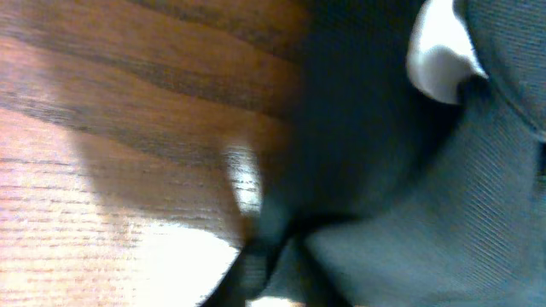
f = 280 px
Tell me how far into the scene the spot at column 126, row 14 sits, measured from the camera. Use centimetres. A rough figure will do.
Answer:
6 centimetres
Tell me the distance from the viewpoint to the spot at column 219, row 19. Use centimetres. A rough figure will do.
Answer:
7 centimetres
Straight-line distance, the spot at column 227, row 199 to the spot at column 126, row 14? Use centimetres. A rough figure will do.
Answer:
6 centimetres
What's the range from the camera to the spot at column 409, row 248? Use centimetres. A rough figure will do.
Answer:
10 centimetres
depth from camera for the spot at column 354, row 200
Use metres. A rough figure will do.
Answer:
0.10 metres
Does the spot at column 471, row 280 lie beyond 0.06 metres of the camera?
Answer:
yep
